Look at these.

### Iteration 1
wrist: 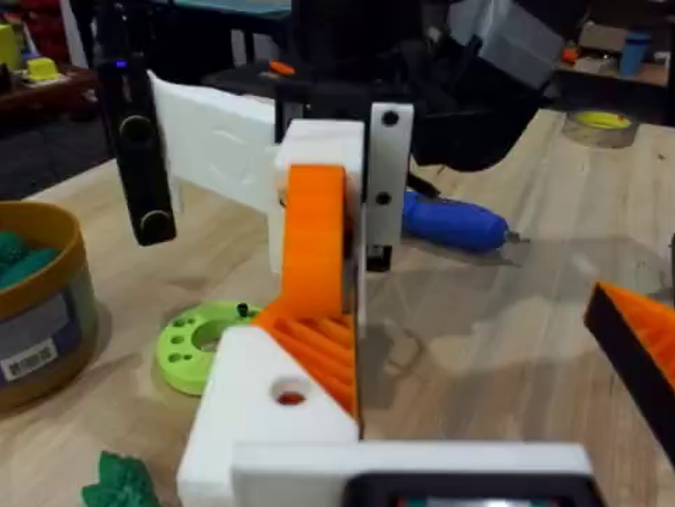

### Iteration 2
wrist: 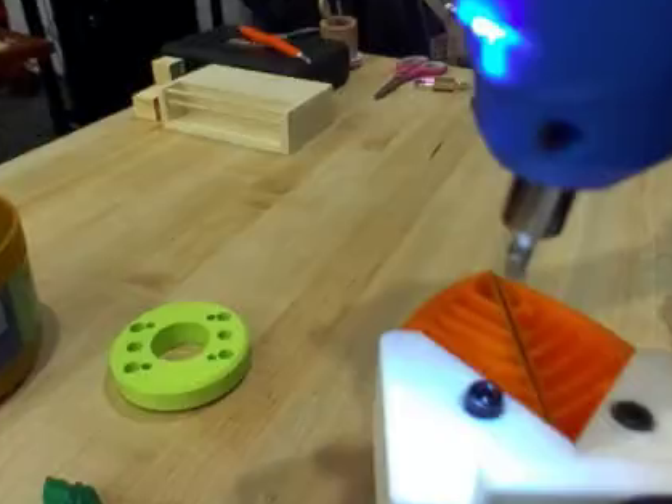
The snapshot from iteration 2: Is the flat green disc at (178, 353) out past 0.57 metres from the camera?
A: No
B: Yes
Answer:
A
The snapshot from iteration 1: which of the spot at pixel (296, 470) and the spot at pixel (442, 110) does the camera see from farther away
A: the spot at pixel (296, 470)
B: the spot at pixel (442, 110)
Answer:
B
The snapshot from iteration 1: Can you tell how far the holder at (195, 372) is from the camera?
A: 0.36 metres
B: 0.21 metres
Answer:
A
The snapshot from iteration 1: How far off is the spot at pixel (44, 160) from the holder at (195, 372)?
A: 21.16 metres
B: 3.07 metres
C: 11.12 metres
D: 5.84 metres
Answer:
B
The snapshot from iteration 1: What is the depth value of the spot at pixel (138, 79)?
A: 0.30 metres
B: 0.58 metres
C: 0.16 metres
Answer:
A
